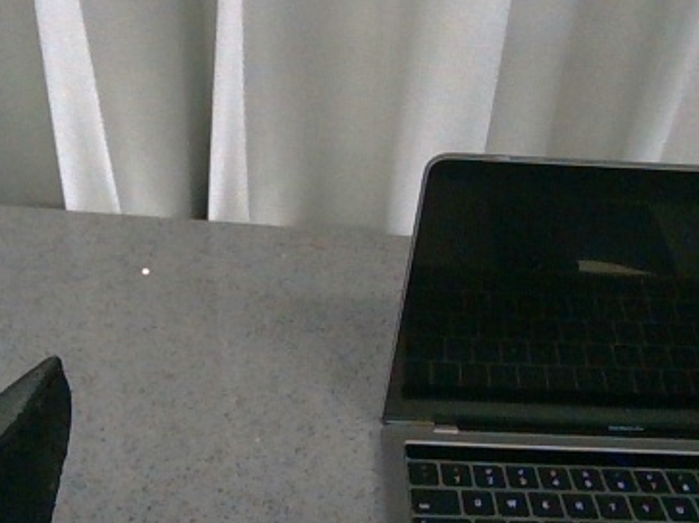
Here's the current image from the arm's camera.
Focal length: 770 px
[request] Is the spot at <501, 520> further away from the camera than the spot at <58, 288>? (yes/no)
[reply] No
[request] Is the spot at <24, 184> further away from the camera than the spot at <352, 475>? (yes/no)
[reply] Yes
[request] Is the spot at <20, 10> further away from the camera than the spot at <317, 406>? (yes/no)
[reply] Yes
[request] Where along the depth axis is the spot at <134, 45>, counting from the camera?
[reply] Around 22.4 in
